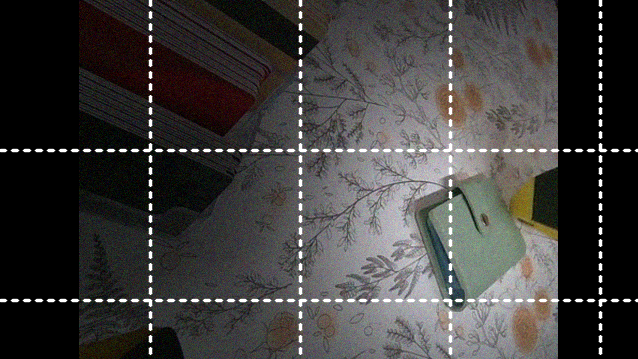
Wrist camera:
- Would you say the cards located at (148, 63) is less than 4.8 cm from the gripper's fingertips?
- No.
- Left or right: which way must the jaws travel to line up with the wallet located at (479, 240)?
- Right.
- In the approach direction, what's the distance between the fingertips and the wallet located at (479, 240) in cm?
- 19.6 cm.
